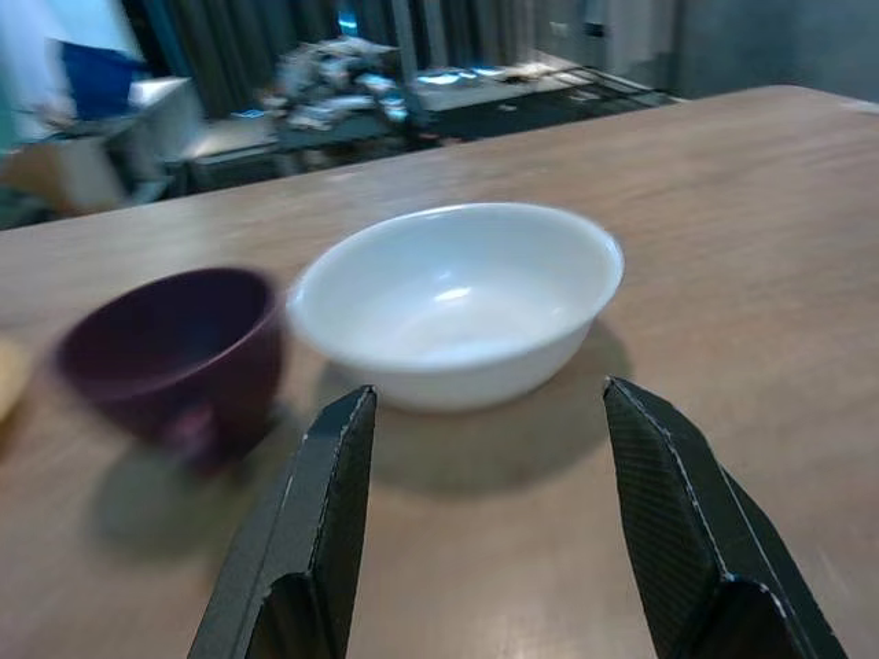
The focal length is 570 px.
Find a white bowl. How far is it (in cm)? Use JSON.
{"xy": [456, 298], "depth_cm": 32.1}
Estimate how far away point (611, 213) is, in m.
0.418
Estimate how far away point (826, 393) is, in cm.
23.3
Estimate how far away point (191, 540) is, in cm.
21.8
